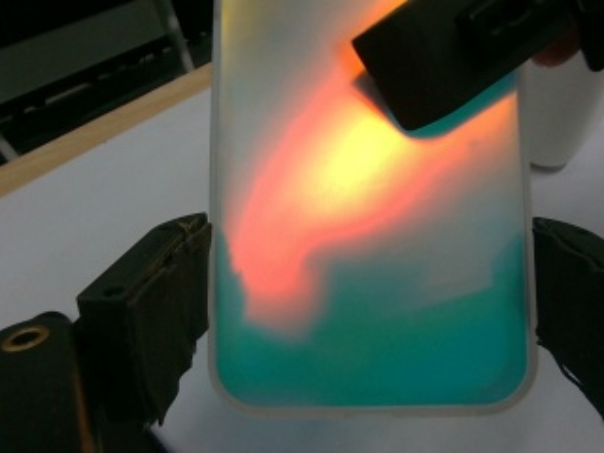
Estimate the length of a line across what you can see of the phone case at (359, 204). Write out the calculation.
Real size ≈ 7.2 cm
Opposite edges: (212, 204), (527, 204)
Size in pixels = 527 − 212 = 315 px
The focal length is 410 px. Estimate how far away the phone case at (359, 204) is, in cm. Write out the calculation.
Distance from the camera = focal length × real size ÷ size in pixels = 410 × 7.2 ÷ 315 = 9.4 cm
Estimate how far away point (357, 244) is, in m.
0.093
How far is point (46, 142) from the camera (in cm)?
162.2
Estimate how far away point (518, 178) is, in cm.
9.3
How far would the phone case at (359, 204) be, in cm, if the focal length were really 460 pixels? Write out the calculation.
Distance from the camera = focal length × real size ÷ size in pixels = 460 × 7.2 ÷ 315 = 10.5 cm
